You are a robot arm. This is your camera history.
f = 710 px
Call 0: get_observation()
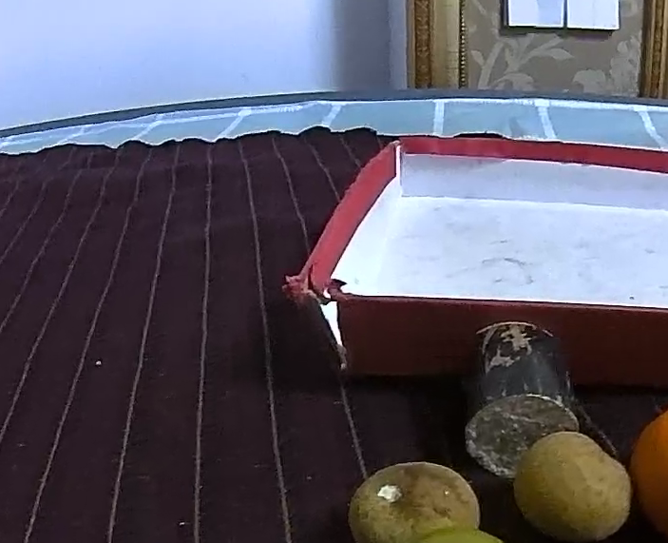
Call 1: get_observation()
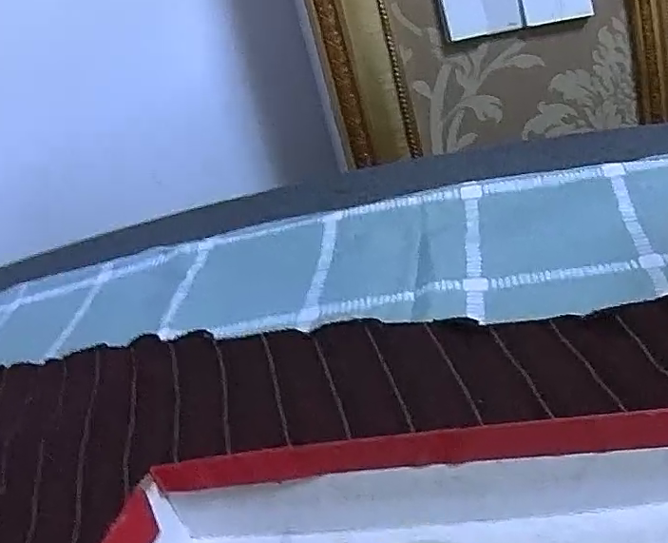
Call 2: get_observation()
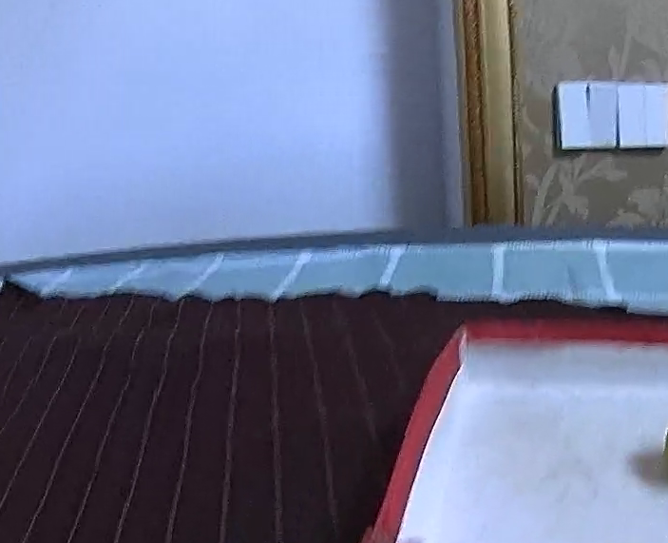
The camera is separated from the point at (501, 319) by 0.474m.
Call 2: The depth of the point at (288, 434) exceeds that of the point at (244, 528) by 0.071m.
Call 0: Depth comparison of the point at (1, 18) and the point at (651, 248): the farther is the point at (1, 18).
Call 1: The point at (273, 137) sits 0.839m from the camera.
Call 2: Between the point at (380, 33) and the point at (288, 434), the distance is 0.719m.
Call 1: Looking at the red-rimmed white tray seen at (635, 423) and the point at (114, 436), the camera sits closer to the red-rimmed white tray seen at (635, 423).
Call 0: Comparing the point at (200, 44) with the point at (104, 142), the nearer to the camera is the point at (104, 142).
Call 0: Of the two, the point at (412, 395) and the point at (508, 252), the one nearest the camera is the point at (412, 395).
